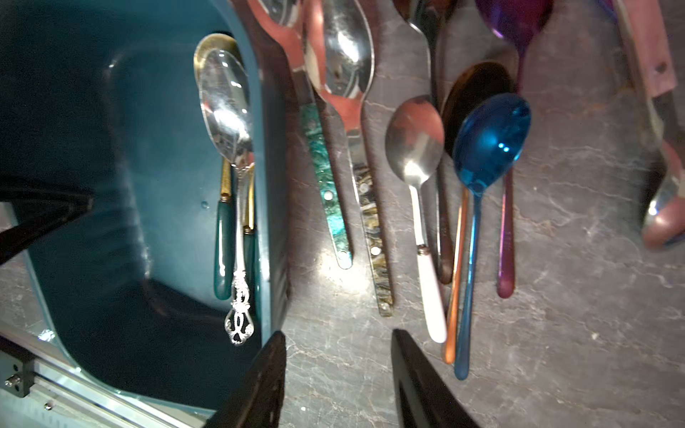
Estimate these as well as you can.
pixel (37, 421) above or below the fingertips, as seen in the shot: below
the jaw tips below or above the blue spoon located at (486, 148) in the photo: below
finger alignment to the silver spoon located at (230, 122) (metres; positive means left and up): 0.069, 0.066
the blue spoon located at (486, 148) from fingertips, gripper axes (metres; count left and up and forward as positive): -0.082, 0.056, 0.073
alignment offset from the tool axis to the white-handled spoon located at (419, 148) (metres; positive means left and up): -0.049, 0.053
